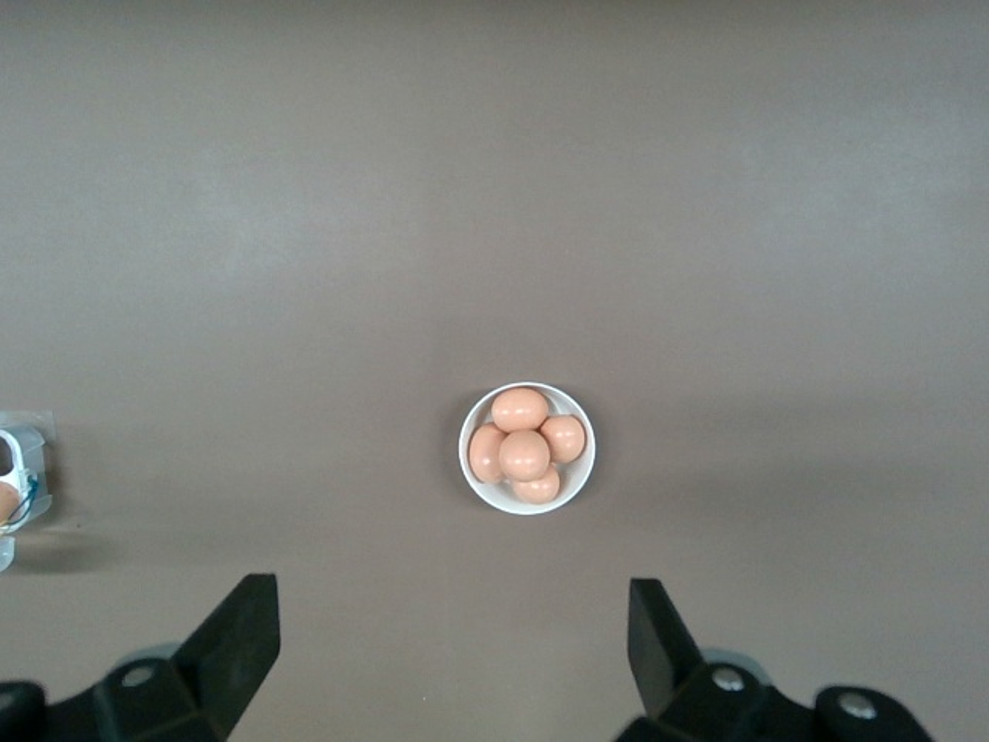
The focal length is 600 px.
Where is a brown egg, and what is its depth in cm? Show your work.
Location: (519, 408)
Edge pixels: (491, 412), (547, 405)
Apparent size = √((547 - 491)² + (412 - 405)²) = 56 px
Actual size ≈ 4.9 cm
Depth = focal length × actual size / apparent size = 600 × 4.9 / 56 = 52.5 cm
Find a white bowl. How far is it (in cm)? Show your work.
Location: (575, 472)
Edge pixels: (459, 448), (594, 448)
Apparent size = 594 - 459 = 135 px
Actual size ≈ 11.9 cm
Depth = focal length × actual size / apparent size = 600 × 11.9 / 135 = 52.9 cm
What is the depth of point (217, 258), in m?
0.550
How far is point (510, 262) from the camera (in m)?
0.545
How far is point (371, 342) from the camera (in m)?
0.559
